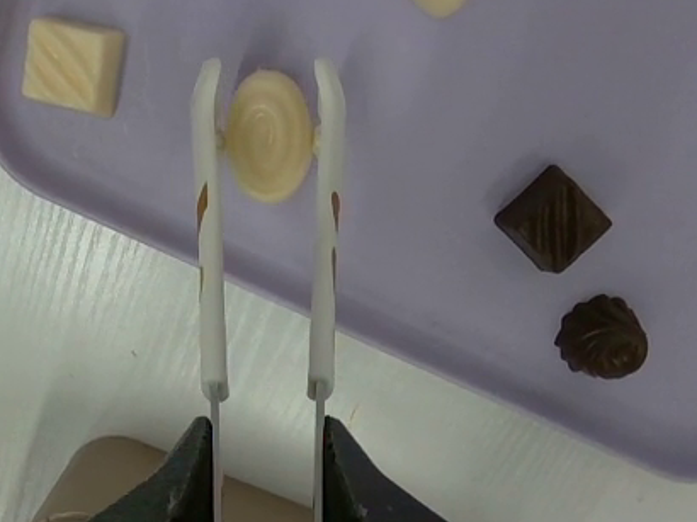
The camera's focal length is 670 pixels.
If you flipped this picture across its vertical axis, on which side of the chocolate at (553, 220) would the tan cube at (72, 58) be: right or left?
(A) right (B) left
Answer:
A
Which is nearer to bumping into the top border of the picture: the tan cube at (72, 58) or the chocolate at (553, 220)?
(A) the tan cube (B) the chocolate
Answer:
A
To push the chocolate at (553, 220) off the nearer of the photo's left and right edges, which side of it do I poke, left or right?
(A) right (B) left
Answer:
B
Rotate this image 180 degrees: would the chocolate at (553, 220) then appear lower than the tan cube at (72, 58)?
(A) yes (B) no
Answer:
B
